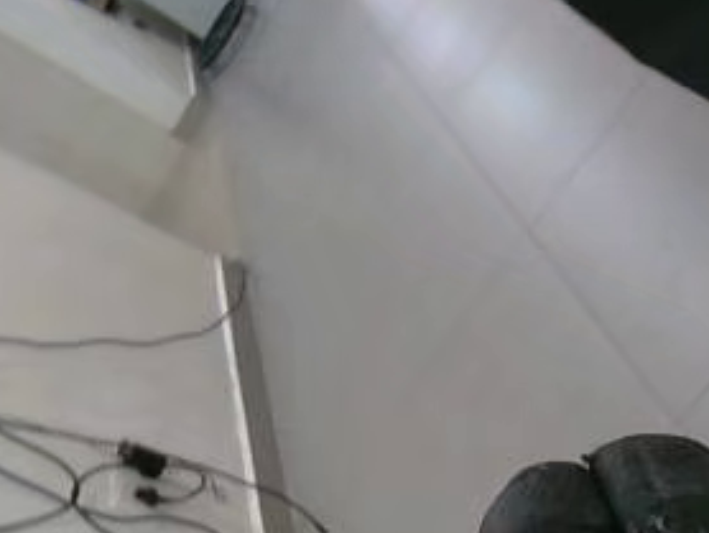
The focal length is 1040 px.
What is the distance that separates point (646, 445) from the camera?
85 millimetres

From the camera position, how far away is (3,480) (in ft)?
4.769

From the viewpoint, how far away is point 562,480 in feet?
0.264

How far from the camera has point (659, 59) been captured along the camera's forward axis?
2.685ft

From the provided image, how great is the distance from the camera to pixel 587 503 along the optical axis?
0.076 meters
